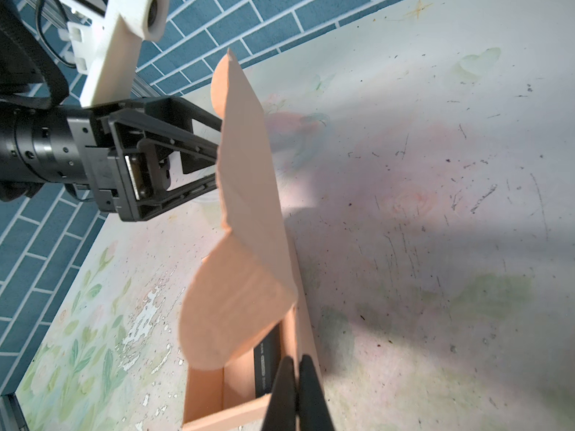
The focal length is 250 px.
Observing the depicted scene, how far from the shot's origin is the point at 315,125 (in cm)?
35.1

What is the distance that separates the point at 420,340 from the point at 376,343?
0.033 meters

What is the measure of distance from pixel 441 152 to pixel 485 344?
6.18 inches

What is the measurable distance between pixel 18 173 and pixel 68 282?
1.763ft

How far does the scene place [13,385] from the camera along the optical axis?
516 millimetres

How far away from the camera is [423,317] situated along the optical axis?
0.188 meters

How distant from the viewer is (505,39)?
254 millimetres

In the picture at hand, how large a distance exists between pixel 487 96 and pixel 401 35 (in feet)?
0.526

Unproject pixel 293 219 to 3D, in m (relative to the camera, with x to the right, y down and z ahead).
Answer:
(0.008, 0.005, 0.299)

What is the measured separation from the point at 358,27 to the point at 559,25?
0.791 ft

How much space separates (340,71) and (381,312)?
12.65 inches

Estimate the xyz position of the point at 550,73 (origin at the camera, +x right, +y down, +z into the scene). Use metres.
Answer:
(0.231, -0.116, 0.218)

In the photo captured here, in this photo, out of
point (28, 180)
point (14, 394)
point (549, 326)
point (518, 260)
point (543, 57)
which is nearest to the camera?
point (549, 326)

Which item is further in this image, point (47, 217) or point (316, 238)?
point (47, 217)

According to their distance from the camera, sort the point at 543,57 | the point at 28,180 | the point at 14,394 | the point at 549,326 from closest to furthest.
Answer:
the point at 549,326
the point at 28,180
the point at 543,57
the point at 14,394

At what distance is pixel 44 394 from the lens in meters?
0.425

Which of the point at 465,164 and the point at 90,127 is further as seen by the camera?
the point at 465,164

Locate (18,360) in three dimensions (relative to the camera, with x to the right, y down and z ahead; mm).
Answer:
(-570, 286, 523)

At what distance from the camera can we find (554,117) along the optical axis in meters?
0.201

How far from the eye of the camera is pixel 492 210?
0.195 meters

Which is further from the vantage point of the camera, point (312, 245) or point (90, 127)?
point (312, 245)

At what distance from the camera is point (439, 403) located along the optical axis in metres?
0.162

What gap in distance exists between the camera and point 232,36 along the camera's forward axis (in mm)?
514
